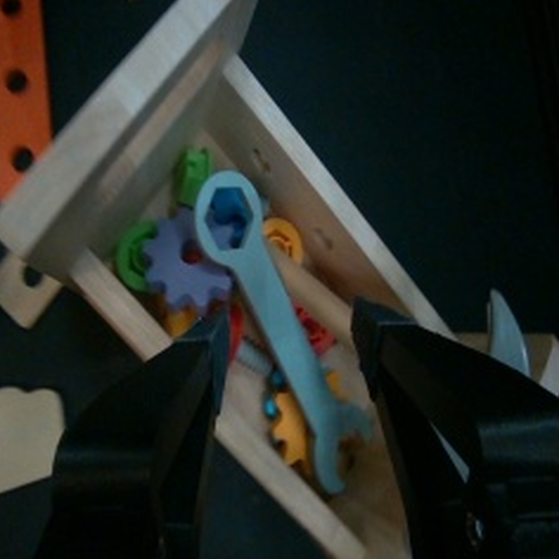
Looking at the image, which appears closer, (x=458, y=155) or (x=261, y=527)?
(x=261, y=527)

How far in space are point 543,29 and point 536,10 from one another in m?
0.02

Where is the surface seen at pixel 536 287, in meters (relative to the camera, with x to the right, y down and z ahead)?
(0.233, 0.006, 0.337)

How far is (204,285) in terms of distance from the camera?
18.6 centimetres

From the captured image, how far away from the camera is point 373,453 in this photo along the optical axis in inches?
9.24

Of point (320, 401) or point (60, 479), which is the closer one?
point (60, 479)

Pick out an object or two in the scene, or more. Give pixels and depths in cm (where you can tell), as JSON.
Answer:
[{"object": "blue wrench", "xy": [266, 306], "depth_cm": 19.7}, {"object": "purple gear", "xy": [188, 278], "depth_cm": 18.5}, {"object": "wooden toolbox", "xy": [112, 155]}]

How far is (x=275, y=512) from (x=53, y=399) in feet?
0.48

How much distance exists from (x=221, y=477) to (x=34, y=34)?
22.7 cm

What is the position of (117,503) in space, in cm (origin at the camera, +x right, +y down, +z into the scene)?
(-3.1, 3.2, 7.0)

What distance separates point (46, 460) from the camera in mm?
196

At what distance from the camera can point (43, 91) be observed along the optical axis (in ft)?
0.68

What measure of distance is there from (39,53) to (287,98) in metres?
0.16

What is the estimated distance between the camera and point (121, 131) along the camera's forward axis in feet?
0.38

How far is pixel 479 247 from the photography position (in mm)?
318

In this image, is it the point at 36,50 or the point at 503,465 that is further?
the point at 36,50

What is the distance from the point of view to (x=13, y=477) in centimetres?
19.0

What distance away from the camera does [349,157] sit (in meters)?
0.28
